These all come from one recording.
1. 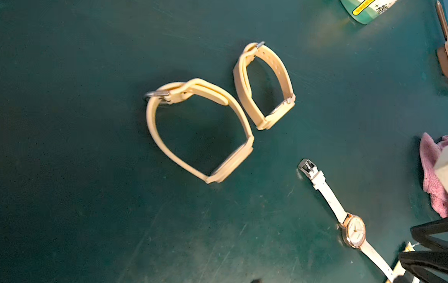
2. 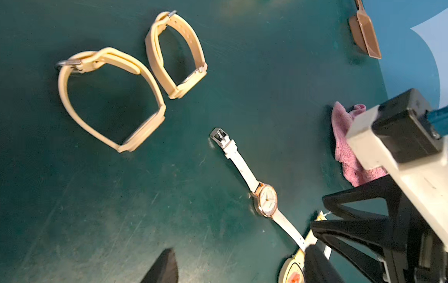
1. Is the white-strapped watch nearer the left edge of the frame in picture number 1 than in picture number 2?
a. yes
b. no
b. no
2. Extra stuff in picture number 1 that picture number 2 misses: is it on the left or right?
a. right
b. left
b. left
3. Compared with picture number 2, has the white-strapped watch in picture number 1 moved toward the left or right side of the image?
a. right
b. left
a. right
